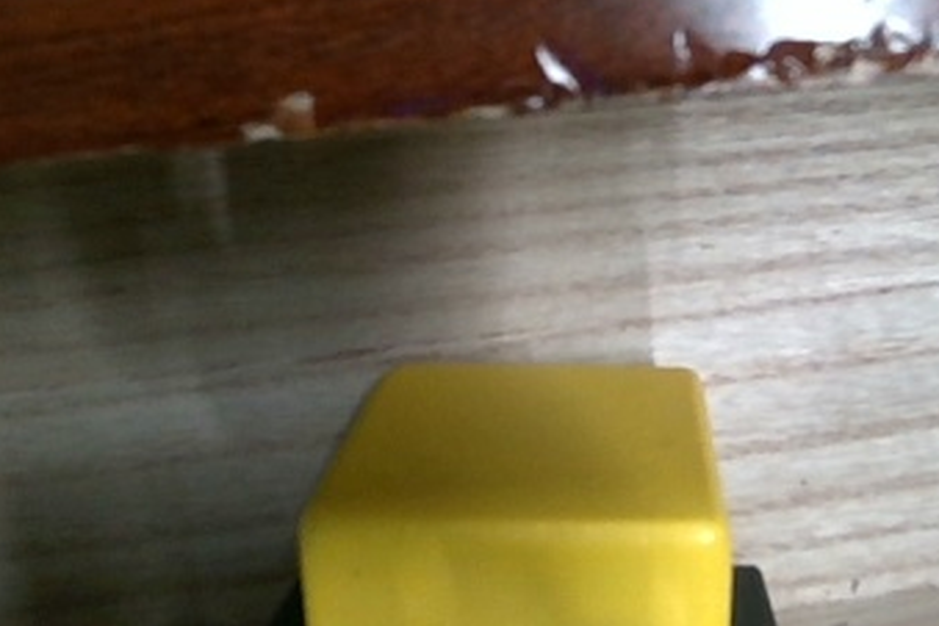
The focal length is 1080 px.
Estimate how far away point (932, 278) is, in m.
0.19
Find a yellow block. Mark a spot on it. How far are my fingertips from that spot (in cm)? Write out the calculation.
Where the fingertips would meet: pixel (540, 624), depth ≈ 16.4 cm
Yellow block: pixel (522, 555), depth ≈ 12.4 cm
Ahead = object depth - fingertip depth = 12.4 - 16.4 = -4.0 cm
Right of the fingertips ≈ 0.0 cm
Down from the fingertips ≈ -2.2 cm
Distance = √(ahead² + right² + down²) = √((-4.0)² + 0.0² + (-2.2)²) = 4.6 cm
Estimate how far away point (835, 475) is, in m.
0.19
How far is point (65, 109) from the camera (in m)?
0.09
